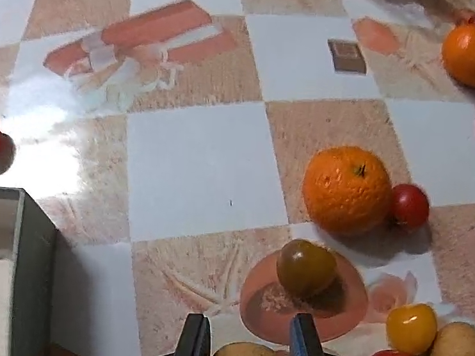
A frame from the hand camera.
> What's the actual width across the mandarin at (347, 186) (m)?
Around 0.035 metres
> Range to the mandarin at (347, 186) (m)?
Around 0.143 metres
